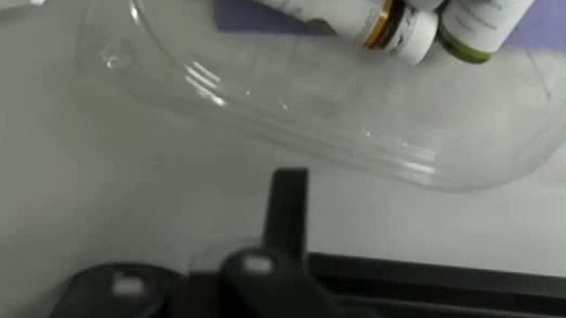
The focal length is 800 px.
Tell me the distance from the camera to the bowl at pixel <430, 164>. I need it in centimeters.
34.3 centimeters

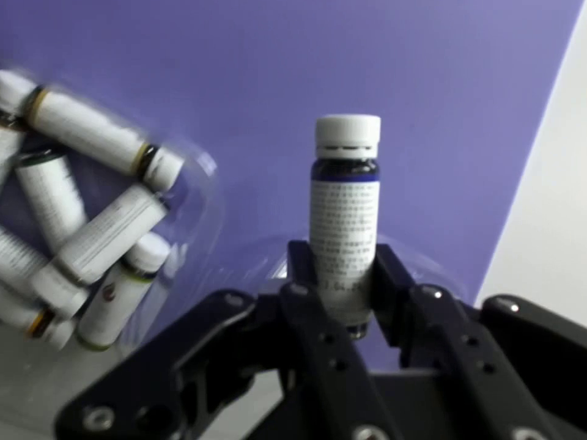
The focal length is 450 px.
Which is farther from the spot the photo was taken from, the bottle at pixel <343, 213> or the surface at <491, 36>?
the surface at <491, 36>

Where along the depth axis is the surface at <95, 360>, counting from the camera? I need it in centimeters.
28.4 centimeters

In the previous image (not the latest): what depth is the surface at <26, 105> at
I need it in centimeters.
34.5 centimeters

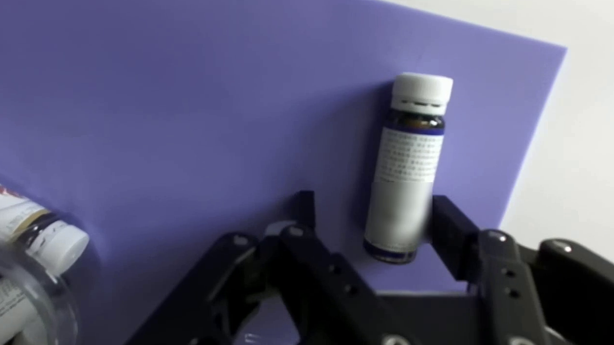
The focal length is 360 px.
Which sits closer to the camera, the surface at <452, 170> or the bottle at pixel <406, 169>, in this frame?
the bottle at pixel <406, 169>

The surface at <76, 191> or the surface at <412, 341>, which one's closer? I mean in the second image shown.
the surface at <412, 341>

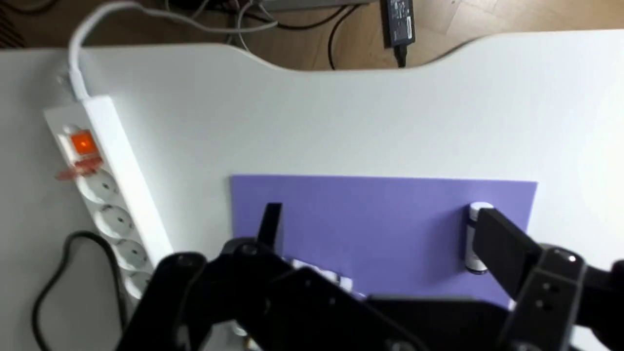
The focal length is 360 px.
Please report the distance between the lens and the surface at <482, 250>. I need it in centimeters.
15.3 centimeters

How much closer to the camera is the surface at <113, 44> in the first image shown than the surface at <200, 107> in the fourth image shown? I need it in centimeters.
5.2 centimeters

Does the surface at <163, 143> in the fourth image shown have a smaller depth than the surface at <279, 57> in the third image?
no

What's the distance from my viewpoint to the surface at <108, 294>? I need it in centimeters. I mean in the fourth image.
46.4 centimeters

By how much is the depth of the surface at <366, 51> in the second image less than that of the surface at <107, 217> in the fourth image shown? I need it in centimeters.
16.4 centimeters

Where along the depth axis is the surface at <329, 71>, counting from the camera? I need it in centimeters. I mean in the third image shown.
15.0 centimeters

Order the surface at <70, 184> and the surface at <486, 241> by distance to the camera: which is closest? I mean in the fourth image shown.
the surface at <486, 241>

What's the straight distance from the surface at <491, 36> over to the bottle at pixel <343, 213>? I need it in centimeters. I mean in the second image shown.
15.2 centimeters

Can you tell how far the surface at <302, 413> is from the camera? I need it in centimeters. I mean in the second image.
8.4 centimeters

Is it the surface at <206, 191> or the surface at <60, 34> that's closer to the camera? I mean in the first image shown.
the surface at <60, 34>

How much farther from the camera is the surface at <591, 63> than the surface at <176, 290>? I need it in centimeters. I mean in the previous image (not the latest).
5.5 centimeters

